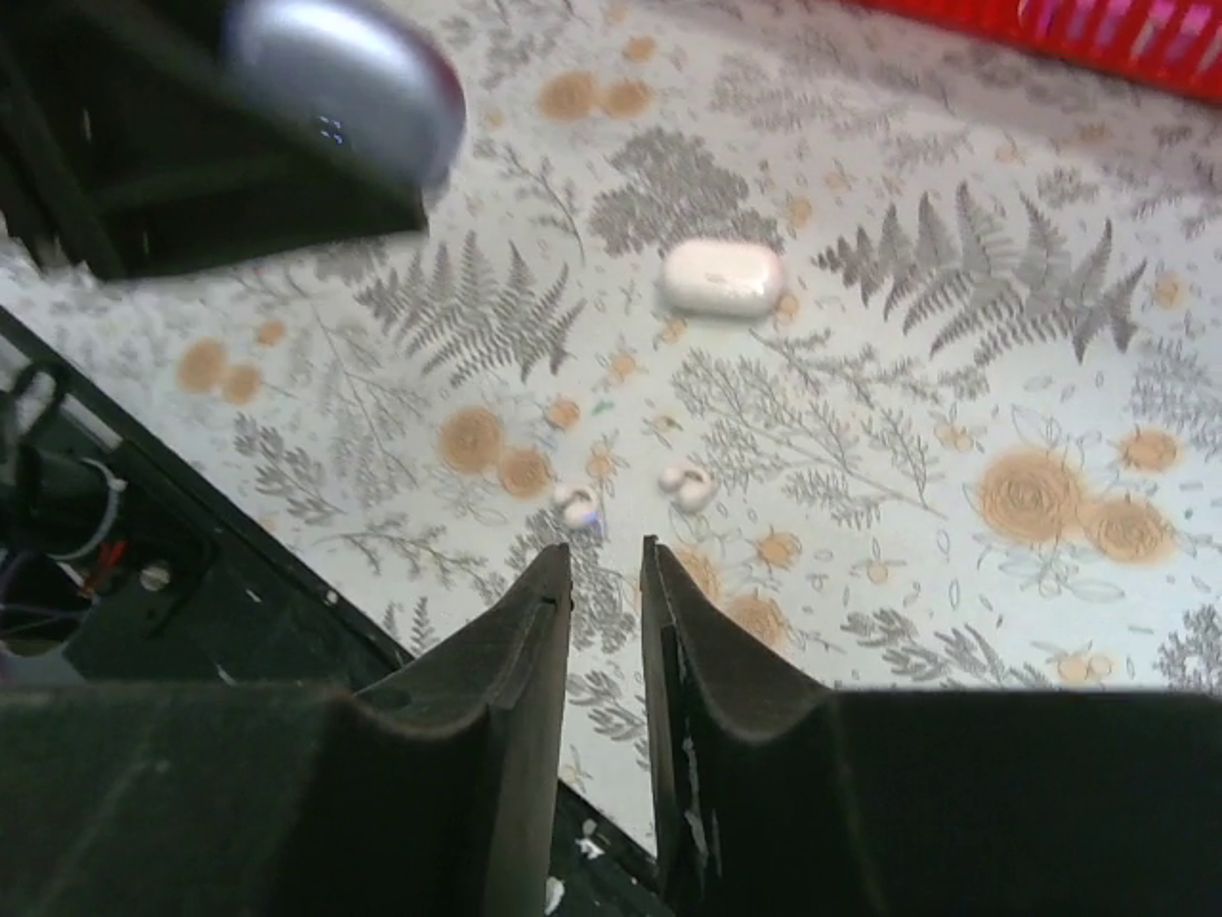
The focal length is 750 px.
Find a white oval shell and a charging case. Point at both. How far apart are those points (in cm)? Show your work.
White oval shell: at (711, 276), depth ≈ 39.4 cm
Charging case: at (340, 67), depth ≈ 19.0 cm
Gap across the image ≈ 12.1 cm
Depth gap = 39.4 − 19.0 = 20.4 cm
Total distance = √(gap across the image² + depth gap²) = √(12.1² + 20.4²) = 23.7 cm
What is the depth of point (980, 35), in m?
0.41
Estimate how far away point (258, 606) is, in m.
0.44
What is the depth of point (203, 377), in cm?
50.0
